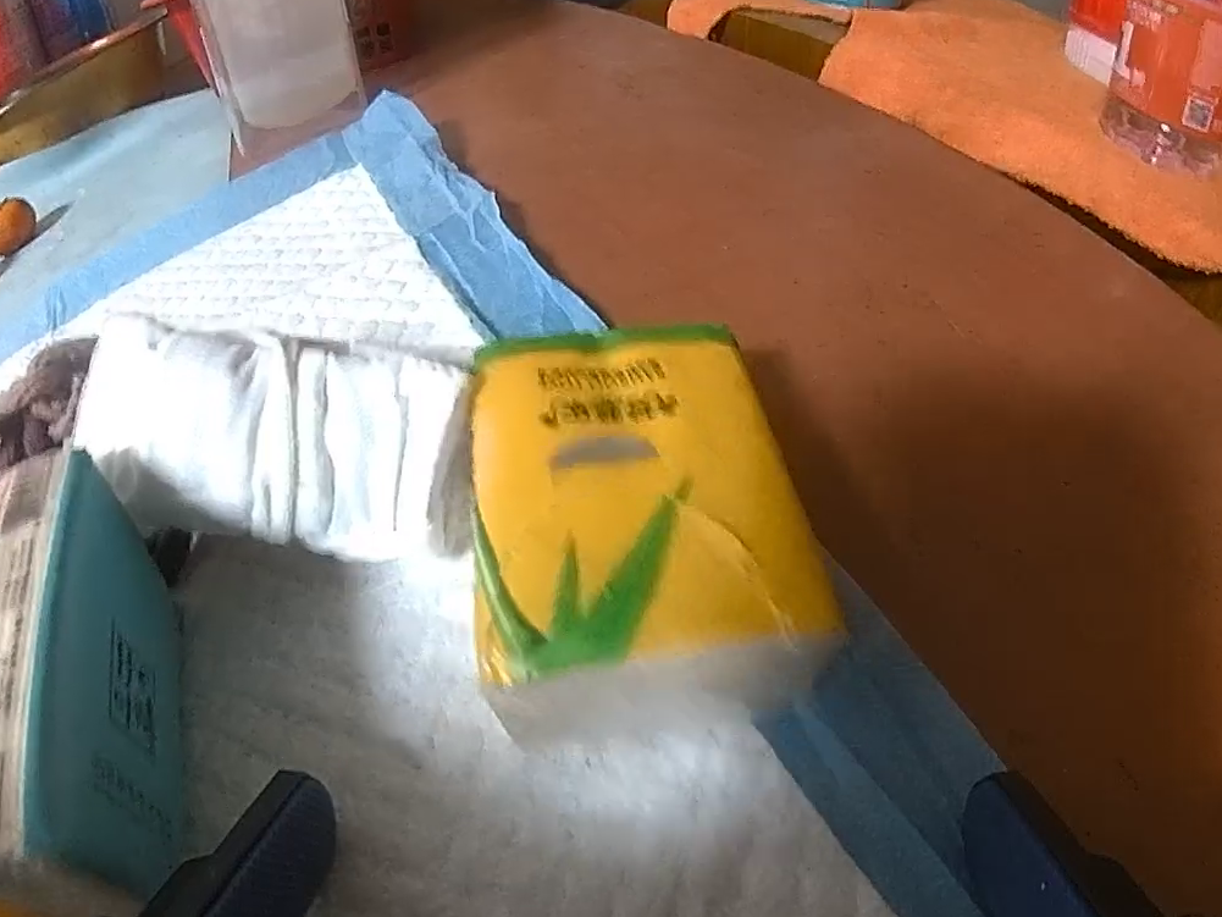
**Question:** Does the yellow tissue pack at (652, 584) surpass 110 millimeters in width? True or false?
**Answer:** False

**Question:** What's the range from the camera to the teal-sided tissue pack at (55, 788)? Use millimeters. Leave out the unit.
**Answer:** 72

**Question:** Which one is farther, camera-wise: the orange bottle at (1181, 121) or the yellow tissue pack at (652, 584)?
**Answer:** orange bottle

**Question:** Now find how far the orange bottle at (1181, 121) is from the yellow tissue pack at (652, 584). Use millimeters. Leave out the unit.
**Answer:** 318

